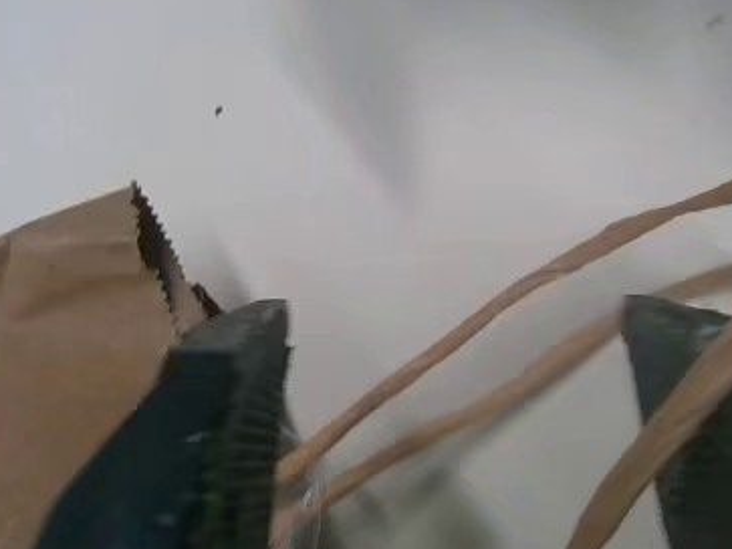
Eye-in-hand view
| the point at (497, 23) z-depth (inches) | 7 |
| the point at (374, 180) camera distance (inches) | 7 |
| the point at (497, 23) / the point at (273, 473) distance (inches) | 5 |
| the point at (630, 77) camera distance (inches) | 6 |
| direct distance the point at (630, 77)–the point at (230, 107) (inches) | 5 |
| which farther the point at (656, 424) vs the point at (230, 107) | point at (230, 107) |
| the point at (273, 473) depth value (inches) | 3 |
